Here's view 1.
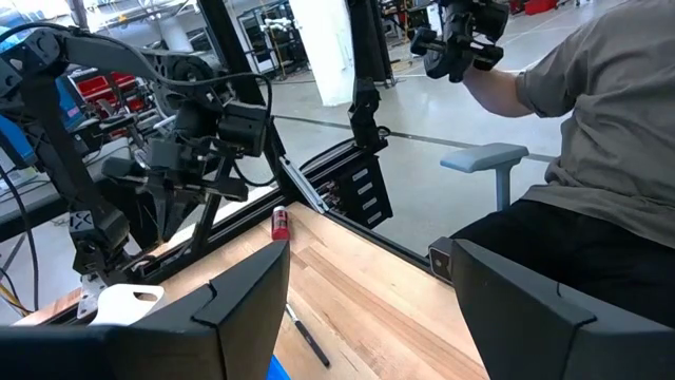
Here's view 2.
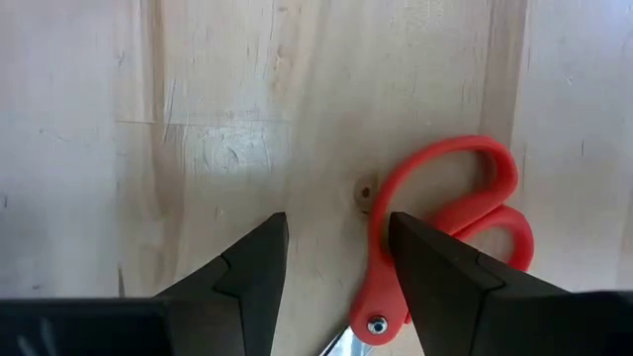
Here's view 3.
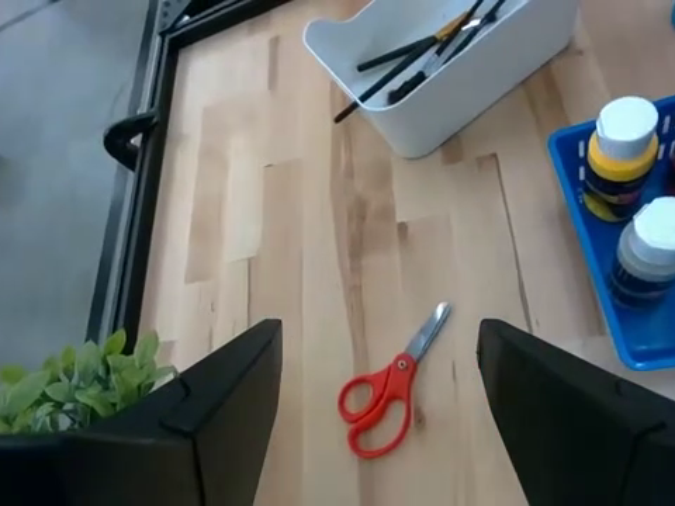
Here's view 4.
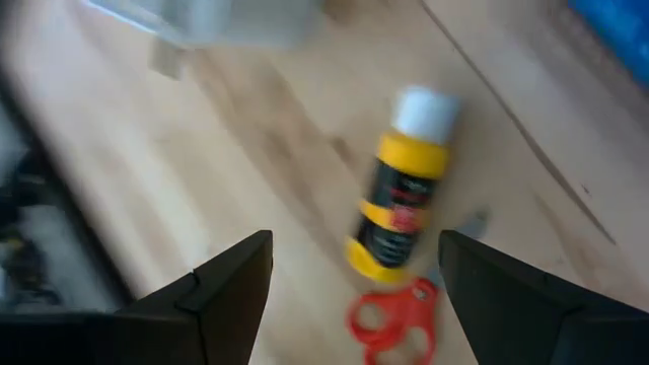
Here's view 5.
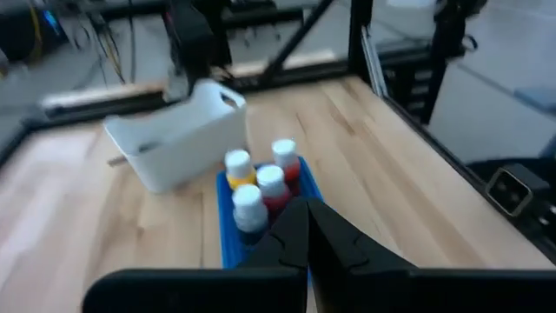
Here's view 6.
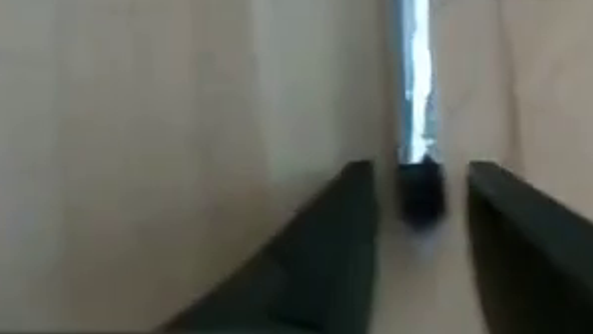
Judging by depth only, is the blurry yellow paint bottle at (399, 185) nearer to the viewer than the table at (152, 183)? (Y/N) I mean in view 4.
Y
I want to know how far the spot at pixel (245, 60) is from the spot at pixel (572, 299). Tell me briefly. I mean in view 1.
26 inches
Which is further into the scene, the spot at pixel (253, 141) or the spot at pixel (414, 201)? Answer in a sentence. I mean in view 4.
I think the spot at pixel (253, 141).
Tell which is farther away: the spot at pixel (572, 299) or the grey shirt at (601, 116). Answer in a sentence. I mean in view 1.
The grey shirt at (601, 116) is the farther one.
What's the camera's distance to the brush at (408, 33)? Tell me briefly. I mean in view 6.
Roughly 4 inches from the viewpoint.
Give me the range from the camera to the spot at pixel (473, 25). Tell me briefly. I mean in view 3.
Approximately 16 inches.
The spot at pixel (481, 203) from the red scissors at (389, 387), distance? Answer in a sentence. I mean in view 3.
The distance is about 6 inches.
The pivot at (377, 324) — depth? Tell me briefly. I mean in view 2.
Maybe 4 inches.
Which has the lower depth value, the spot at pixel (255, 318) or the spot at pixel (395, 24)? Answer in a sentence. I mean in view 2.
The spot at pixel (255, 318) is closer to the camera.
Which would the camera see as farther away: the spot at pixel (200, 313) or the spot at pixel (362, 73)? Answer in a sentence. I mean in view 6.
That's the spot at pixel (362, 73).
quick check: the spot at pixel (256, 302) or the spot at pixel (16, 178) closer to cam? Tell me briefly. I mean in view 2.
Closer: the spot at pixel (256, 302)
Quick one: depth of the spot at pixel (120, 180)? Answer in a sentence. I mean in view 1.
It's roughly 18 inches from the lens.
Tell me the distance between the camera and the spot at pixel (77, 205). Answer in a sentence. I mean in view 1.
That's 21 inches.
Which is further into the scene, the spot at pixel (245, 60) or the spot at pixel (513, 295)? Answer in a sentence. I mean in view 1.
The farther one is the spot at pixel (245, 60).
